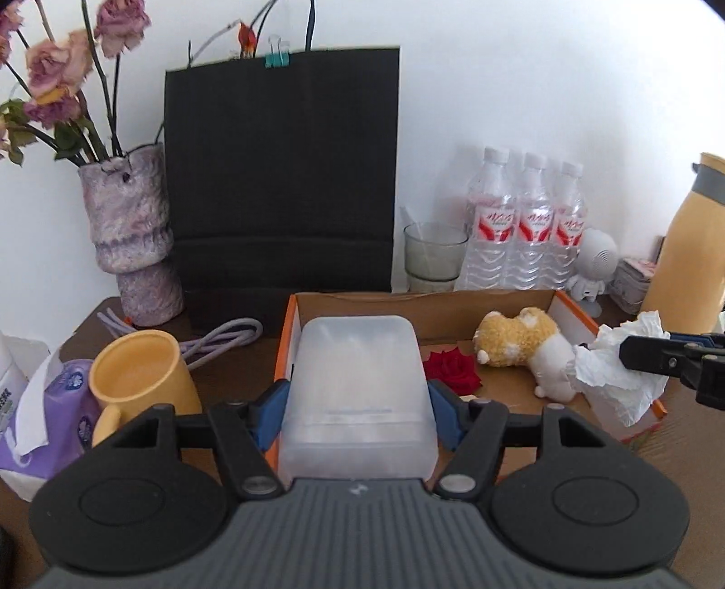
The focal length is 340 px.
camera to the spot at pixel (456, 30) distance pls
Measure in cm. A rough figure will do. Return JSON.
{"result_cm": 32}

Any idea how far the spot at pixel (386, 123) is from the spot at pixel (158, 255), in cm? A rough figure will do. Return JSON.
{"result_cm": 31}

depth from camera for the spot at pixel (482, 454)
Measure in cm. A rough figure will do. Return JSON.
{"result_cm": 7}

